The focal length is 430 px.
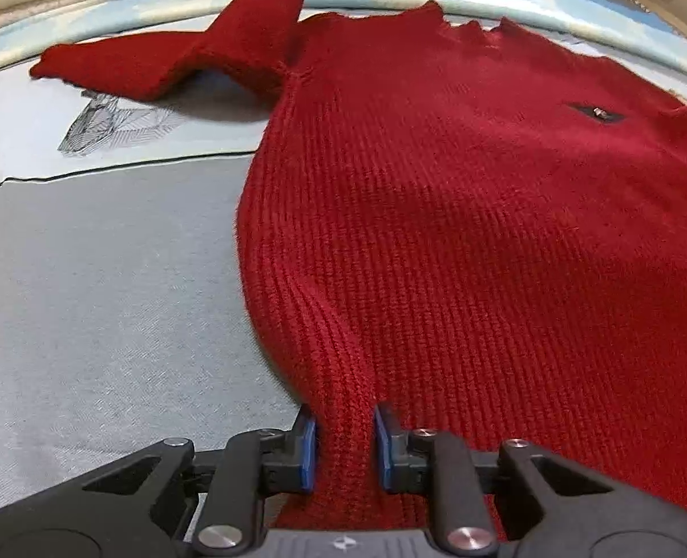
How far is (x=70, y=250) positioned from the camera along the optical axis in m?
0.224

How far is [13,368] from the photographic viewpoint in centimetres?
17.4

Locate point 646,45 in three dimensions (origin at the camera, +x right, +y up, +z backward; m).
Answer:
(0.577, 0.466, -0.568)

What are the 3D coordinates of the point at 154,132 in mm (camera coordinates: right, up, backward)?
(-148, 117, -298)

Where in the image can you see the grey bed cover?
(46,300)

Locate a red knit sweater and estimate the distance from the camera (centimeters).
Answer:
(474, 214), 22.3 centimeters

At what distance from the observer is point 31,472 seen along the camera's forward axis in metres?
0.142

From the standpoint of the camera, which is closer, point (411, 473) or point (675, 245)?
point (411, 473)

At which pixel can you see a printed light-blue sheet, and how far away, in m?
[74,122], 0.314 m

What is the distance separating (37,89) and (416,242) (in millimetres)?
475

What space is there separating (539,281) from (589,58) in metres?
0.421

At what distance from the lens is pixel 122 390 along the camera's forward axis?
174mm

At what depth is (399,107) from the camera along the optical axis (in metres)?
0.296

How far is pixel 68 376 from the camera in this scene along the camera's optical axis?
0.575 feet

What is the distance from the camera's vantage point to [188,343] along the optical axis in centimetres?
19.2

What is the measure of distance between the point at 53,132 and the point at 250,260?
291mm

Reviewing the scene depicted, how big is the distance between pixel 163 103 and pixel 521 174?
0.963 ft

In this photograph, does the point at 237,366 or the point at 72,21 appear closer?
the point at 237,366

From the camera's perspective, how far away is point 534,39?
425mm

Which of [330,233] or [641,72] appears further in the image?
[641,72]
